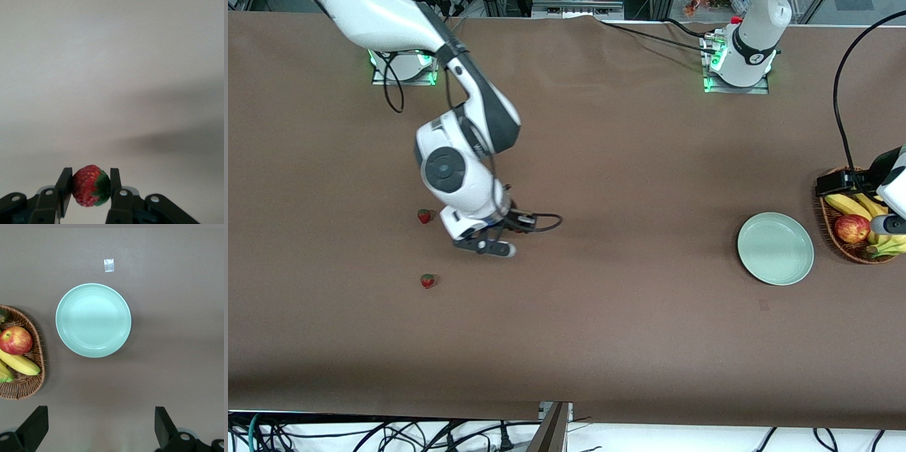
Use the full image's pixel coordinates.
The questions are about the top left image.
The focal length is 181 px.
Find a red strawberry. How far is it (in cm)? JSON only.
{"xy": [89, 186], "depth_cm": 15.5}
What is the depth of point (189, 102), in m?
0.257
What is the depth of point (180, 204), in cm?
29.4
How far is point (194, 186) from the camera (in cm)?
28.3
